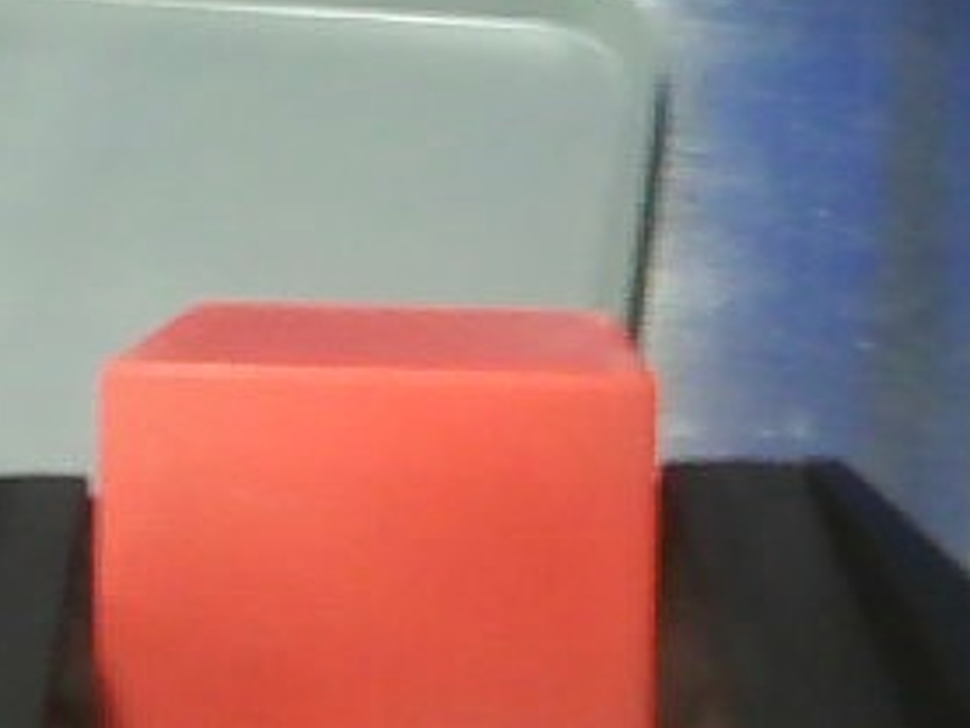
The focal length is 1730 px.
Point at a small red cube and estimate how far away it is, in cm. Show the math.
Pixel: (379, 600)
Endpoints: (93, 609), (653, 623)
Size in pixels = sqrt((653 - 93)**2 + (623 - 609)**2) = 560 px
Physical size ~ 3.3 cm
Depth = focal length * physical size / size in pixels = 1730 * 3.3 / 560 = 10.2 cm
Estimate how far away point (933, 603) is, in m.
0.10
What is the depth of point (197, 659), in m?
0.10
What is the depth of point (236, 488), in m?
0.10
